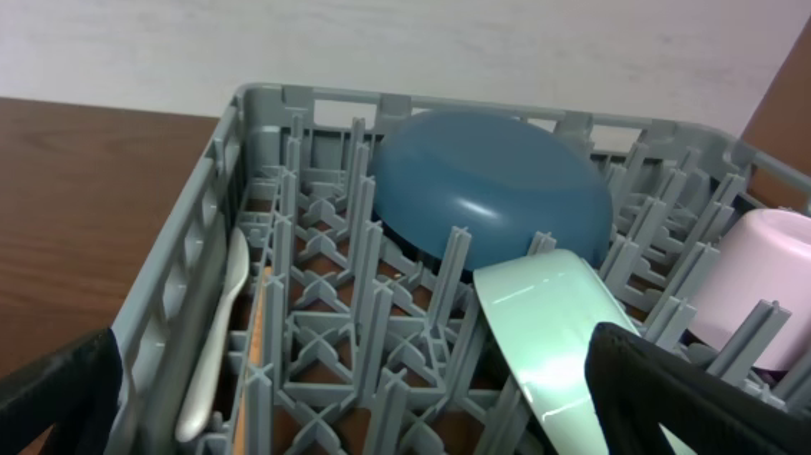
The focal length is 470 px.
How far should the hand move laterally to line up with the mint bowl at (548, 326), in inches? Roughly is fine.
3 inches right
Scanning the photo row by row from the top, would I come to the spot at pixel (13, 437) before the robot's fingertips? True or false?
false
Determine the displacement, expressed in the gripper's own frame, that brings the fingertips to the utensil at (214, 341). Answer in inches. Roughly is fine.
3 inches left, 5 inches down and 5 inches forward
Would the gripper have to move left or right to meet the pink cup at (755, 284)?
right
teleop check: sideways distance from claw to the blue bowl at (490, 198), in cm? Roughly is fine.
10 centimeters right
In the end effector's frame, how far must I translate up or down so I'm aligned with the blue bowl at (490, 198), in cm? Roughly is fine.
6 centimeters down
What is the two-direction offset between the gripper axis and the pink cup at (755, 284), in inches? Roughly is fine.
10 inches right and 4 inches down
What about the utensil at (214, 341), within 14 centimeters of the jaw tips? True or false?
false
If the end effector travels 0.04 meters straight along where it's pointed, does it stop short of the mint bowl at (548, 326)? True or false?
true
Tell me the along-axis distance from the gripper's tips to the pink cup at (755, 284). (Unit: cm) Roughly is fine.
about 18 centimeters
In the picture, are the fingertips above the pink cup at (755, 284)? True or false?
false
